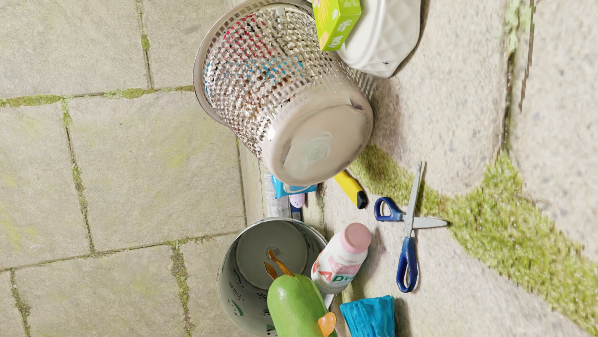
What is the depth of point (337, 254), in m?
0.628
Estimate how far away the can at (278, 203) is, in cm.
107.0
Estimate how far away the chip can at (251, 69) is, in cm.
87.1
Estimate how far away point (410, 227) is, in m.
0.483
